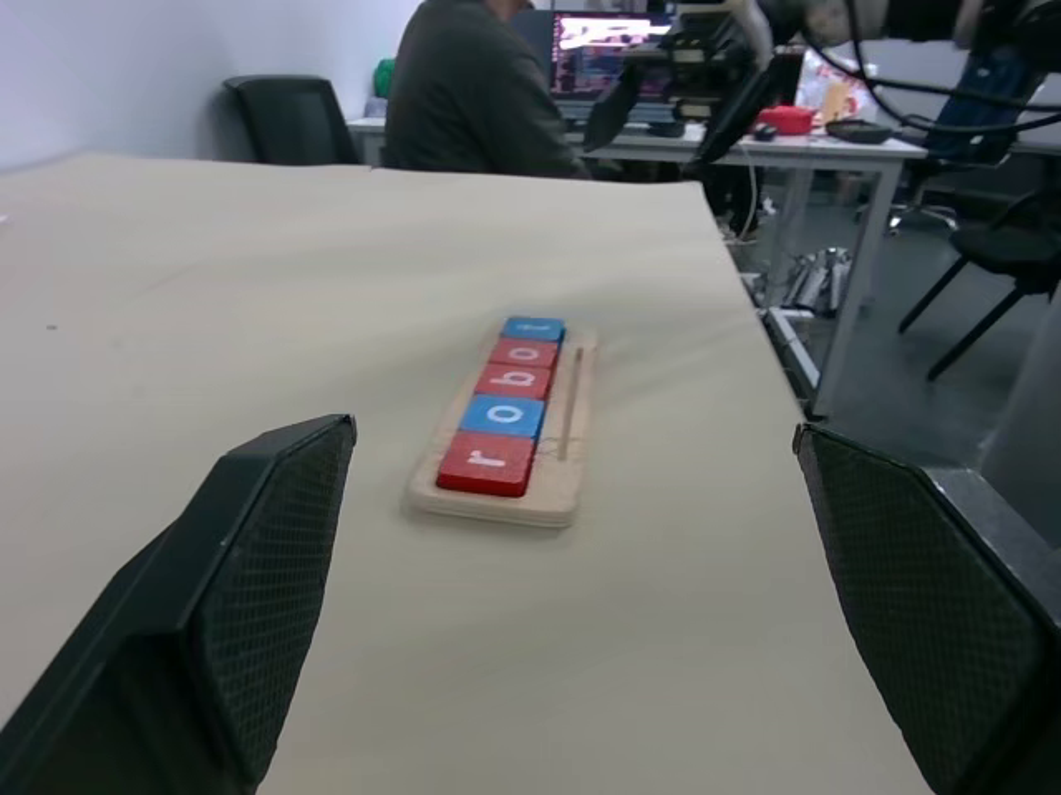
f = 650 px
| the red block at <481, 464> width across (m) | 0.030 |
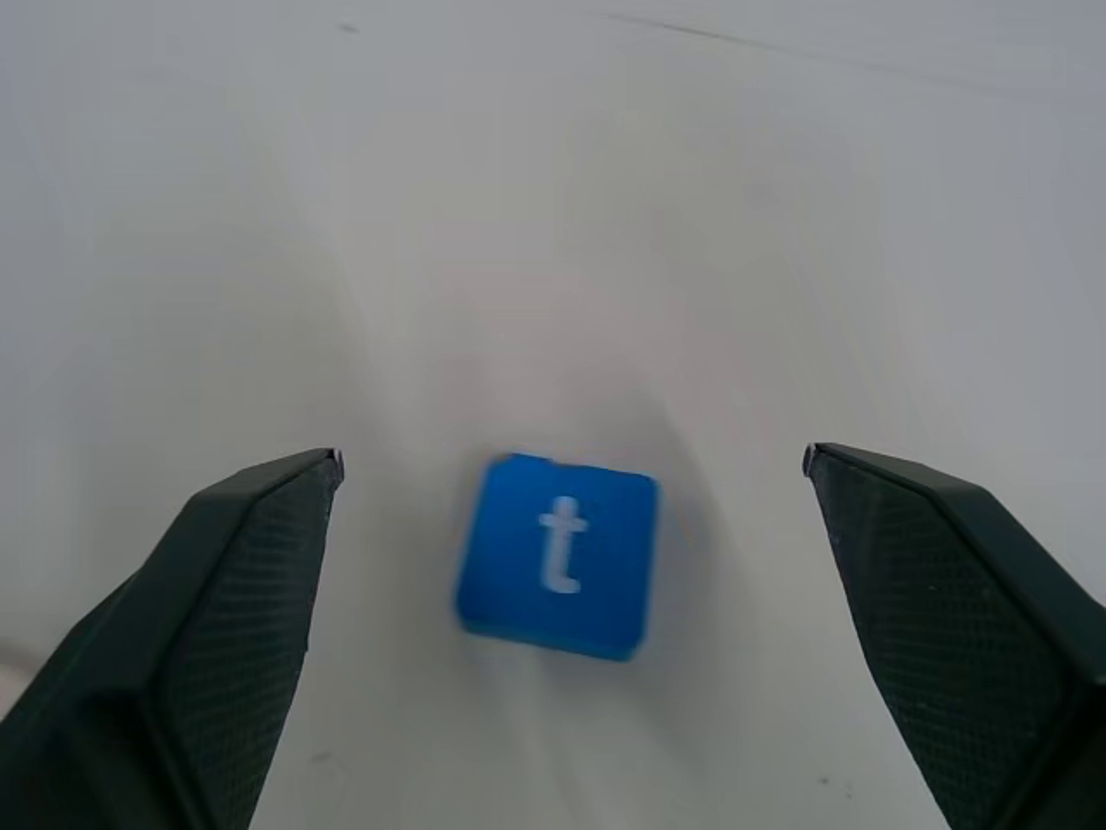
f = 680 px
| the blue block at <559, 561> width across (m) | 0.034 |
